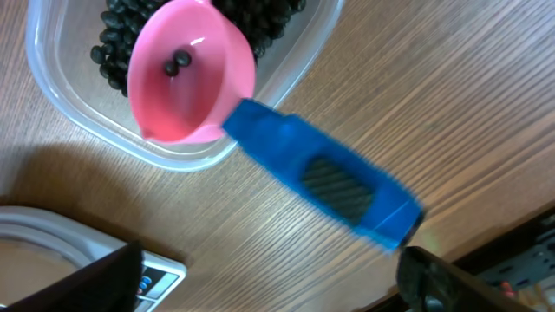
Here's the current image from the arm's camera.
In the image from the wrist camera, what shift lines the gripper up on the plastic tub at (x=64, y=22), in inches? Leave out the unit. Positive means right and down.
-4.1, -2.9
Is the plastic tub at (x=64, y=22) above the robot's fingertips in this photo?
yes
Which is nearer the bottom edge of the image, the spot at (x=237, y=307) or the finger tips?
the spot at (x=237, y=307)
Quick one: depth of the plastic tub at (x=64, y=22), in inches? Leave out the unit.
5.4
